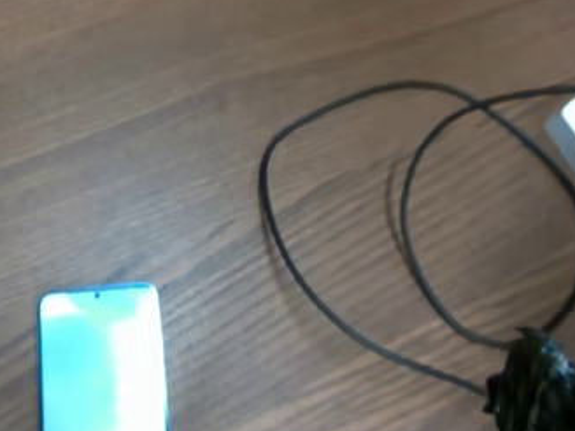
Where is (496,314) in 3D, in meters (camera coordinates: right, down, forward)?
(0.146, 0.070, 0.441)

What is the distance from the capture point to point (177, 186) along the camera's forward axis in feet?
1.29

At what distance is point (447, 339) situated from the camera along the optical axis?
42.4cm

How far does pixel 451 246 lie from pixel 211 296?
0.607ft

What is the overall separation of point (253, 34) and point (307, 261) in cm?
18.6

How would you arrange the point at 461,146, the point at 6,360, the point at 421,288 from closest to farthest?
the point at 6,360 < the point at 421,288 < the point at 461,146

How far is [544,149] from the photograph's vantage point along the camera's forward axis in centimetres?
49.8

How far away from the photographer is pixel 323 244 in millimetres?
415

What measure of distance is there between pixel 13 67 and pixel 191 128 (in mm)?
137

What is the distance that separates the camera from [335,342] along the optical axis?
1.303 feet

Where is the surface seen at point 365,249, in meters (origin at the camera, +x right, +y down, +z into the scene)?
(0.053, 0.024, 0.424)

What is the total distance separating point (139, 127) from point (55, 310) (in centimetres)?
14.1

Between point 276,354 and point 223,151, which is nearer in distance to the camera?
point 276,354

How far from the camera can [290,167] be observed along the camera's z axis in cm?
42.5

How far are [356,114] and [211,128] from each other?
0.386 ft

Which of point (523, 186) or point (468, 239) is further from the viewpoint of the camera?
point (523, 186)

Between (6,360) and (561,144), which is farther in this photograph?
(561,144)

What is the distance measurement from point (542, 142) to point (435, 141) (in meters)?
0.10

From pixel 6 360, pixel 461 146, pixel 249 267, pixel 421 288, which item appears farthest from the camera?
pixel 461 146

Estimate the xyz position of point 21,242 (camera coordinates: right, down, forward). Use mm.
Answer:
(-172, 18, 350)

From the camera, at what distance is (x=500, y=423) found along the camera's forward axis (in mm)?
105

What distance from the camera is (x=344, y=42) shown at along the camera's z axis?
1.553 feet

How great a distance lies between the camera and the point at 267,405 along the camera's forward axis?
14.61 inches
